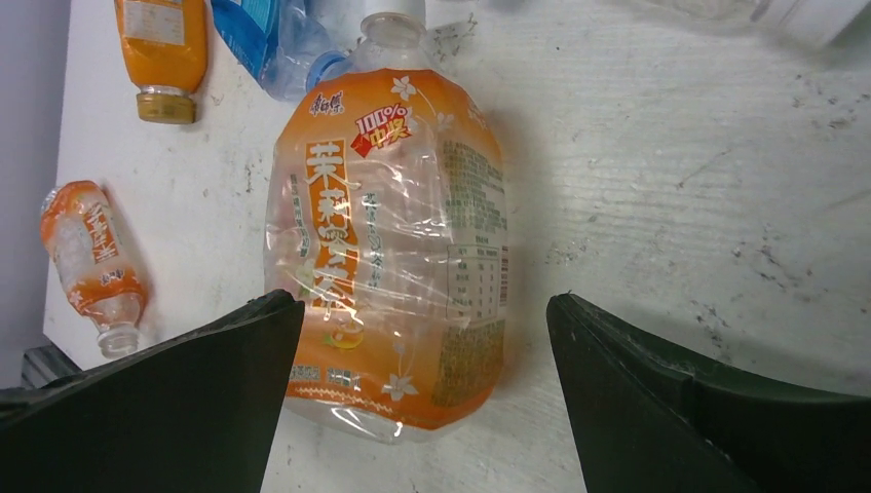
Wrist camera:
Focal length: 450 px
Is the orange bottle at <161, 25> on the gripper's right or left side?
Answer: left
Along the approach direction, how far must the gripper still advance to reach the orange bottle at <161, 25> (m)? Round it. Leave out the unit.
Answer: 0.26
